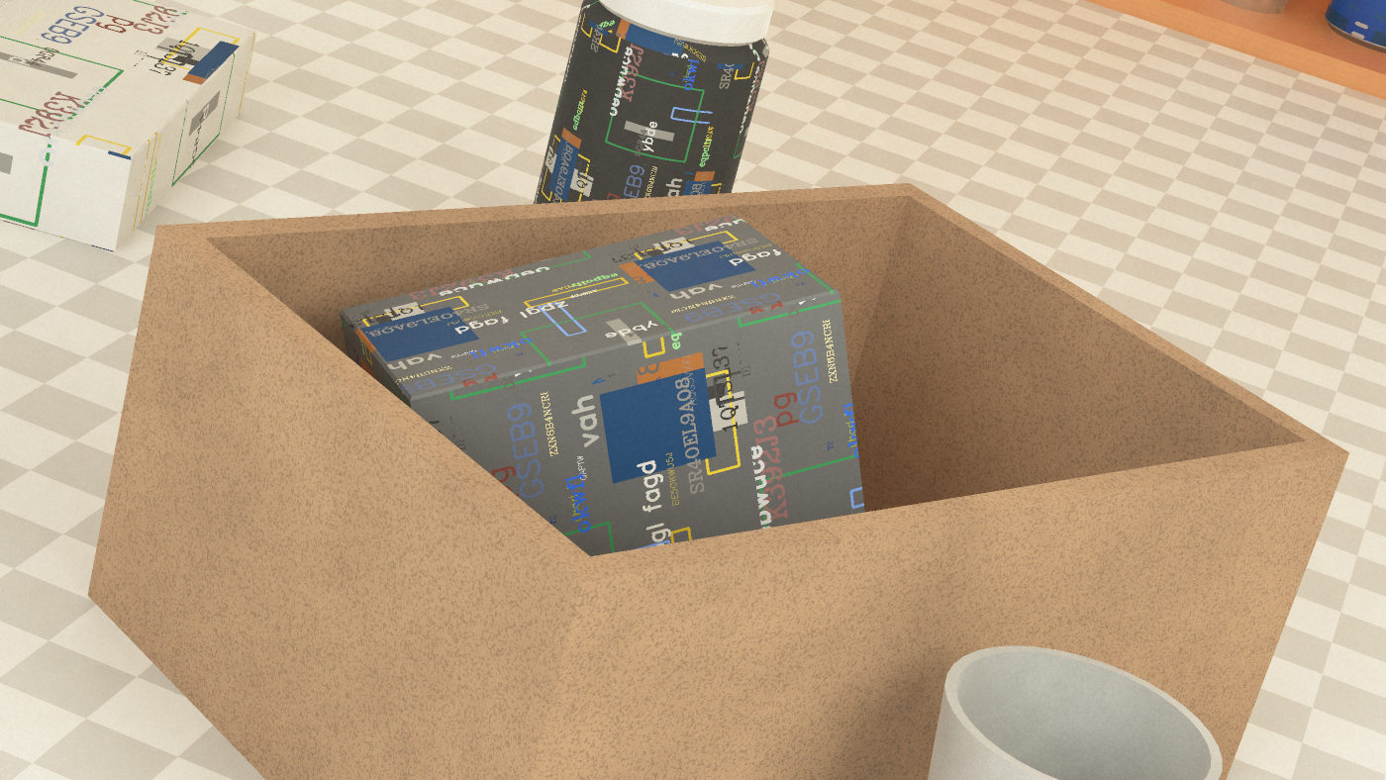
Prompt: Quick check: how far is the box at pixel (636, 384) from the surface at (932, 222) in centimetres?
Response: about 23.3cm

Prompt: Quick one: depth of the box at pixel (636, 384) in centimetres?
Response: about 77.8cm

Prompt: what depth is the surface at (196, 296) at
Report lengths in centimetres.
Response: about 79.3cm

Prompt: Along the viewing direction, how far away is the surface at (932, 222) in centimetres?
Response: about 98.3cm

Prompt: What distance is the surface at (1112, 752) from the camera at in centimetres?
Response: about 77.3cm

